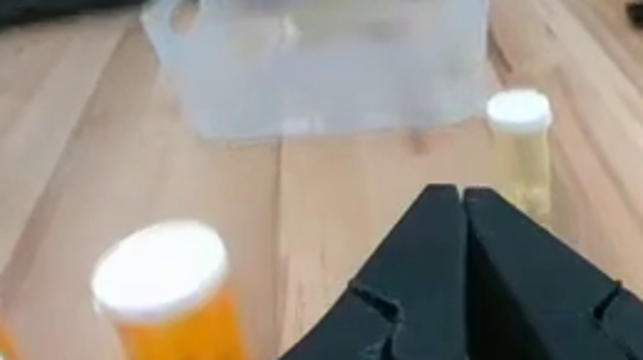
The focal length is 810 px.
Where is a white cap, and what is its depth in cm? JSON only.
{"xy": [162, 269], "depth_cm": 27.0}
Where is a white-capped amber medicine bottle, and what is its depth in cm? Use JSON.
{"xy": [522, 108], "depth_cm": 34.3}
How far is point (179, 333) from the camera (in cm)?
26.5
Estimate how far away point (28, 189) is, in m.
0.461
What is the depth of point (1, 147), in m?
0.513
